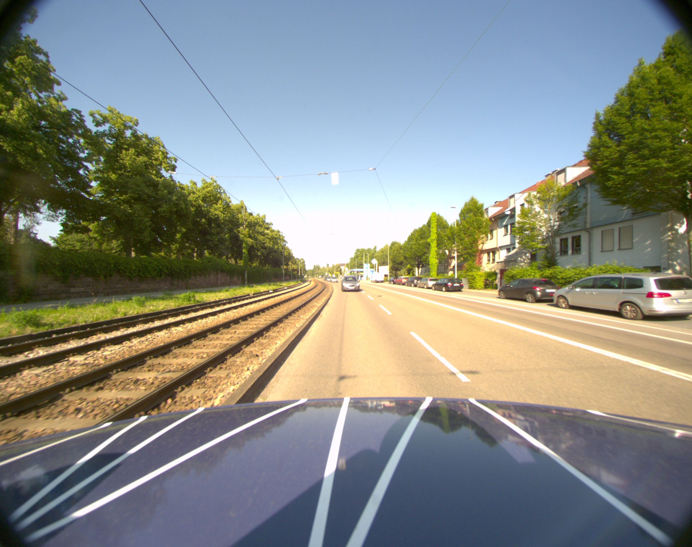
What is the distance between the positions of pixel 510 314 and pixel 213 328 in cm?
1204

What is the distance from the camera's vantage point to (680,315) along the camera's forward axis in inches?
321

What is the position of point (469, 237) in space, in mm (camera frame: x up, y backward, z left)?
(4604, -28592, -14414)

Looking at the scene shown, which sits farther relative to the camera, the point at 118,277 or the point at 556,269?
the point at 556,269

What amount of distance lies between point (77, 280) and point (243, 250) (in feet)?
110

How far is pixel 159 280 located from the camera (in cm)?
2036

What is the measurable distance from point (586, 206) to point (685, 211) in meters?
8.46

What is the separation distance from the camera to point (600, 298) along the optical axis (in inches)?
401

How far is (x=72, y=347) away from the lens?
5.90 meters

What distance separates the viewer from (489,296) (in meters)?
21.3

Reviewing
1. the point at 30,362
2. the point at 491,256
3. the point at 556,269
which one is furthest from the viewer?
the point at 491,256

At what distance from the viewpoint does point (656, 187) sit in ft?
35.4

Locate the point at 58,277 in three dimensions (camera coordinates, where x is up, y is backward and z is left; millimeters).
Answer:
(-75, -12982, 15433)

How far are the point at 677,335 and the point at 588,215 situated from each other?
14623 mm

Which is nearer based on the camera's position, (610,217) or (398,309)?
(398,309)

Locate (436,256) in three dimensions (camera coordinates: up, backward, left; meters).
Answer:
(3.19, -38.86, -14.18)

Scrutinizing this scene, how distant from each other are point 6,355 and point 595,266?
93.9 feet

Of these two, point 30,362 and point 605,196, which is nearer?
point 30,362

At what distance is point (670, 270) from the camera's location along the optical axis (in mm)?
13688

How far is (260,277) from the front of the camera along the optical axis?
4496 centimetres

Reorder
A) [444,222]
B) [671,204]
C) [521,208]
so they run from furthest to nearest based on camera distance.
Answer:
[444,222], [521,208], [671,204]

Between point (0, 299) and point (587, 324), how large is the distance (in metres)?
24.4

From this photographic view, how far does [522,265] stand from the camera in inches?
882
